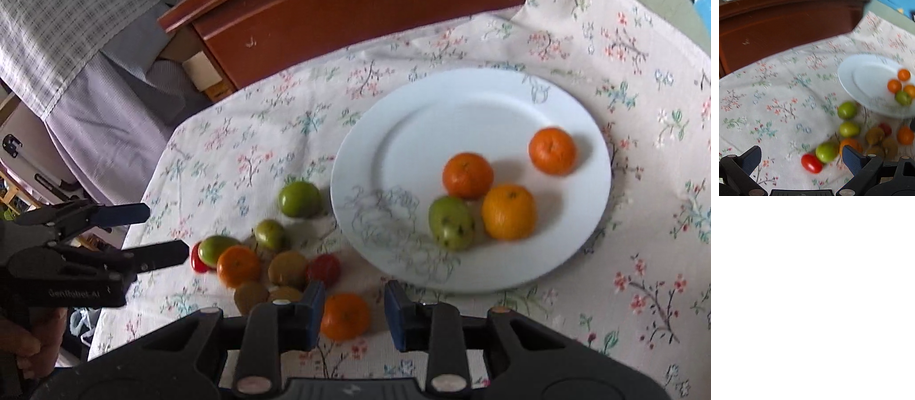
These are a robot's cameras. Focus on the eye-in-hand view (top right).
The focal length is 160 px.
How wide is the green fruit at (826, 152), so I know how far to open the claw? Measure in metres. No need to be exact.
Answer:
0.03
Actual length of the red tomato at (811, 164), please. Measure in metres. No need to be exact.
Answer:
0.03
